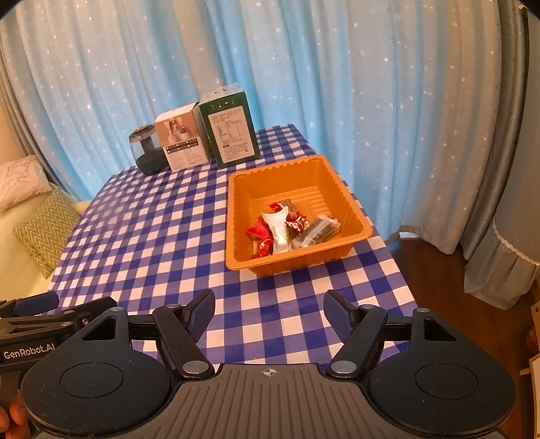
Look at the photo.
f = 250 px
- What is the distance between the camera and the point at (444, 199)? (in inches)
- 41.0 inches
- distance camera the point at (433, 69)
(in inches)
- 26.1 inches
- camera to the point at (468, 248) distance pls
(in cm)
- 106.4 centimeters
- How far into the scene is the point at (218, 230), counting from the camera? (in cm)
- 51.6 centimeters
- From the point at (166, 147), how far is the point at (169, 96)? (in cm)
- 35.8 centimeters
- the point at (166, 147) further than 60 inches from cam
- no
